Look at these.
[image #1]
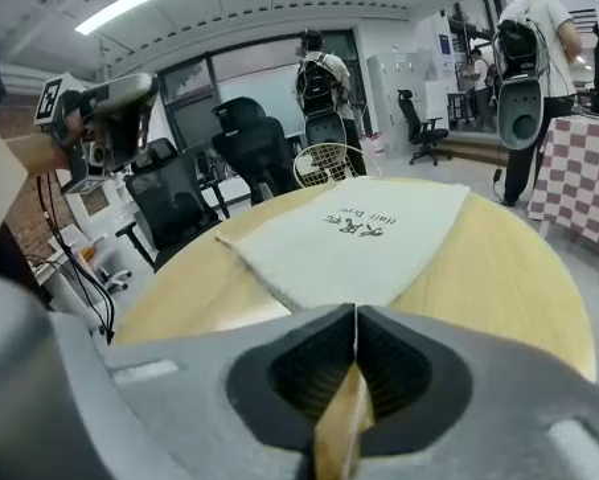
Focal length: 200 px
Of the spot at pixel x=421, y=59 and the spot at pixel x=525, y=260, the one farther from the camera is the spot at pixel x=421, y=59.
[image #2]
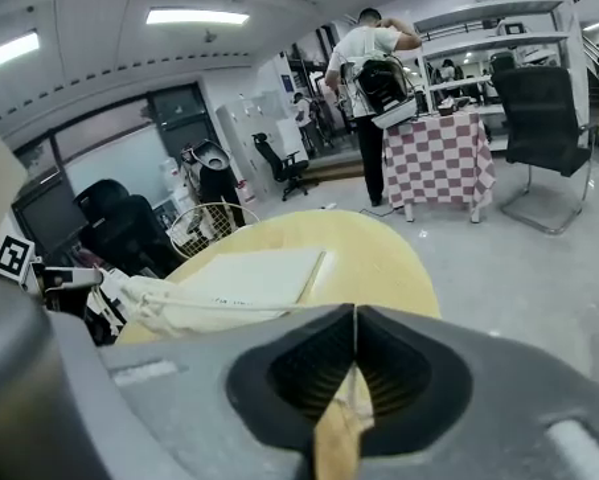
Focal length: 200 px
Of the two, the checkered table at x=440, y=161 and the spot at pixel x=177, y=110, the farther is the spot at pixel x=177, y=110.
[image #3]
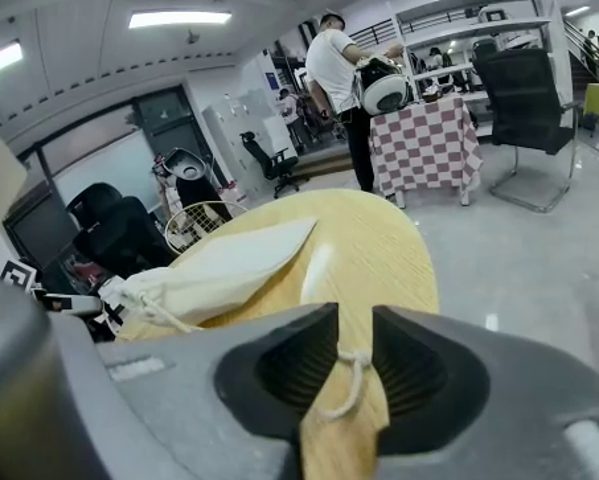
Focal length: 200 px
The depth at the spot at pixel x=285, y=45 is 4.86 m.
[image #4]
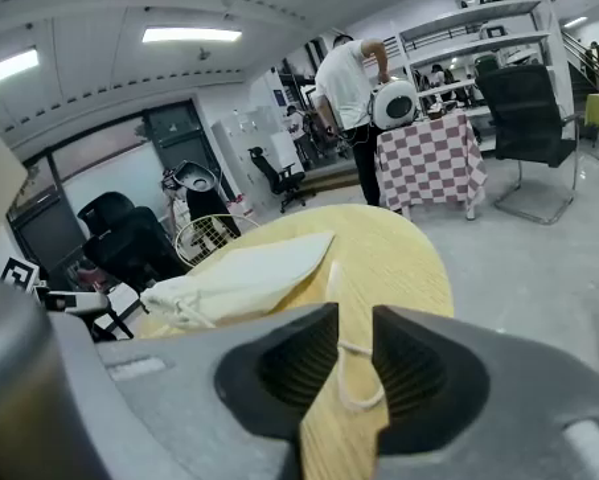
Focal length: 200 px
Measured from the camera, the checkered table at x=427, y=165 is 1.11 m away.
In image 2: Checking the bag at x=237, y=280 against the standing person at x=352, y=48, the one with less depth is the bag.
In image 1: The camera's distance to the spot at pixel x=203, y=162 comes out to 3.46 m.
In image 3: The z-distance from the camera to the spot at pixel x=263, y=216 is 0.50 m.
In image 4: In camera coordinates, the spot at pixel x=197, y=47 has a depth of 2.23 m.
